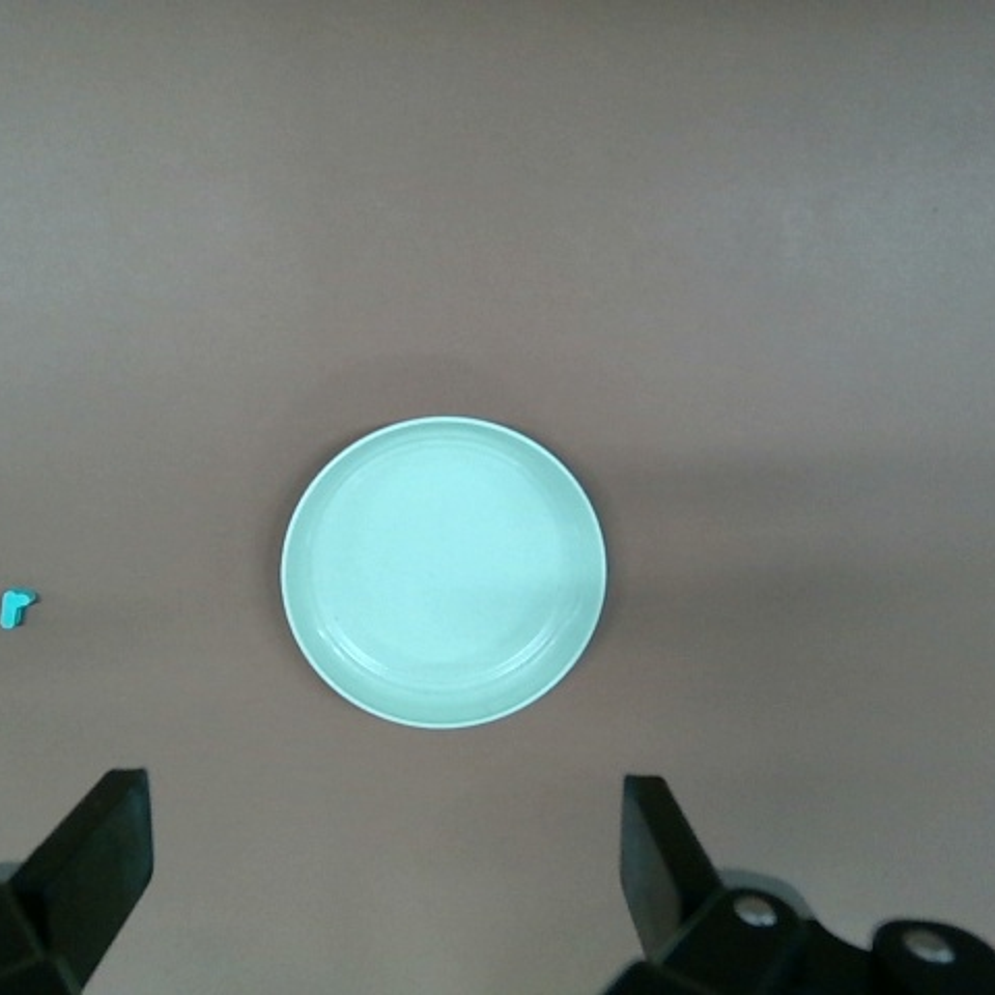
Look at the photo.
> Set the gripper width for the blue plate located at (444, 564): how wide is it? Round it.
~8 inches
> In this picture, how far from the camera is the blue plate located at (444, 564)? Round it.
~20 inches
